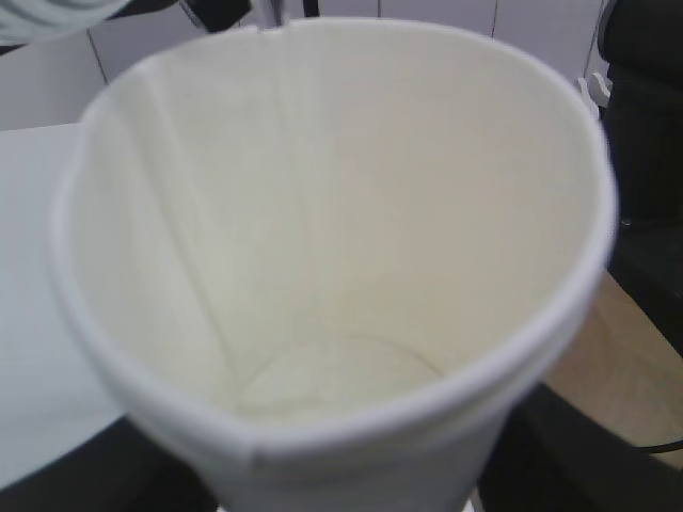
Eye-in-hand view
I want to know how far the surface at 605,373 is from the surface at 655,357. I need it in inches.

5.3in

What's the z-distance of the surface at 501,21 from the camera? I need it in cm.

177.0cm

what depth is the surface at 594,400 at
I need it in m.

1.137m

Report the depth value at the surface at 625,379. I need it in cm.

117.3cm

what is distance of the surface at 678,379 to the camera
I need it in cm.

116.5cm

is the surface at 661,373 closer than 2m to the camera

Yes

